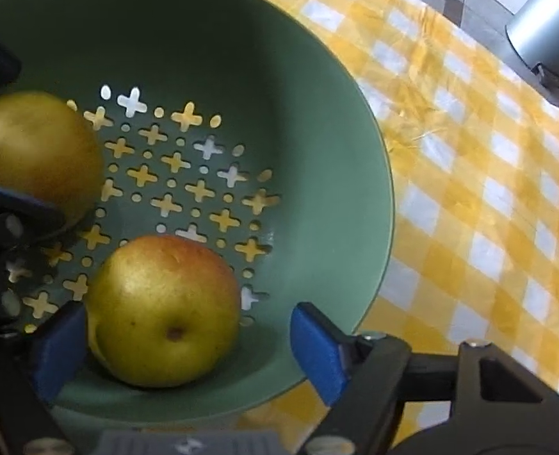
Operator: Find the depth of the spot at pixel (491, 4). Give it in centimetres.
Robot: 138.0 cm
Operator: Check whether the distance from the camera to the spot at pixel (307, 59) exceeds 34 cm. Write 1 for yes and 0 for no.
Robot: 0
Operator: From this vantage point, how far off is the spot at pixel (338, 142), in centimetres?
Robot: 22.4 cm
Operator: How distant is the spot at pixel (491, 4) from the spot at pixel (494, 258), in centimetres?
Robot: 142.2 cm
